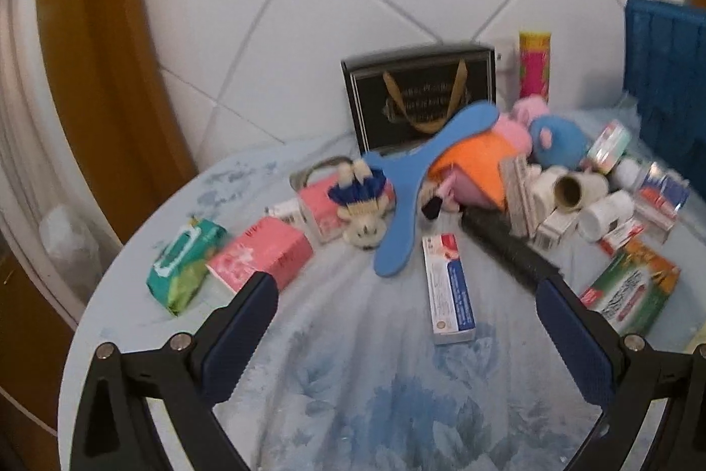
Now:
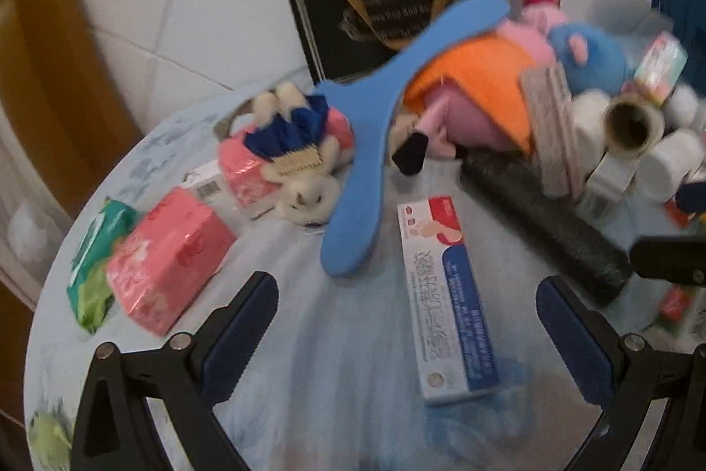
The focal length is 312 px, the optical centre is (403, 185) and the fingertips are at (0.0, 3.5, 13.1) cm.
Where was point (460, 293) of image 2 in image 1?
[456, 283]
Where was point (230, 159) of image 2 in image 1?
[314, 202]
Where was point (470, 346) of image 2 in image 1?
[460, 308]
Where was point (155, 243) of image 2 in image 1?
[258, 250]
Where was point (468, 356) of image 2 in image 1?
[459, 313]
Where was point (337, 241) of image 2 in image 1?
[385, 256]
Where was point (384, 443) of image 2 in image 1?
[410, 366]
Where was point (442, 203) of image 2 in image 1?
[449, 237]
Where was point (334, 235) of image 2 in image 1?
[383, 253]
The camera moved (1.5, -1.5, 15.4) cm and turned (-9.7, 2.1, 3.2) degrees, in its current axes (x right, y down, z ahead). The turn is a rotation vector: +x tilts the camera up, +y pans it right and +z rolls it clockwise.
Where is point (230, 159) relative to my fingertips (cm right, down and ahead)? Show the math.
Same point in image 1: (314, 202)
Lens distortion: too large to triangulate
Depth by eye: about 23.1 cm
Right of the camera: about -14.4 cm
Down from the camera: about -2.1 cm
Offset = (right, down, depth) - fingertips = (-14.4, -2.1, 23.1) - (0.0, 3.5, 13.1) = (-14.4, -5.6, 10.0) cm
Between the fingers? no
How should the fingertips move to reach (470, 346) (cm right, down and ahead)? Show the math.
Same point in image 1: (460, 308)
Lens distortion: large, but it has little effect on this depth
Corrected for the turn = (460, 308) rotated by (9.7, -2.1, -3.2) degrees = (451, 247)
Parallax in y = 247 - 346 = -99 px
Pixels from centre = 247 - 185 = 62 px
Depth = (focal length * move down - pixels from centre * move ahead) / parallax = (312 * (-1.5) - 62 * 15.4) / (-99) = (-468 - 954.8) / (-99) = -1422.8 / (-99) = 14.4 cm
Right of the camera: about 3.5 cm
Down from the camera: about 8.4 cm
Offset = (right, down, depth) - fingertips = (3.5, 8.4, 14.4) - (0.0, 3.5, 13.1) = (3.5, 4.9, 1.3) cm
Between the fingers? no
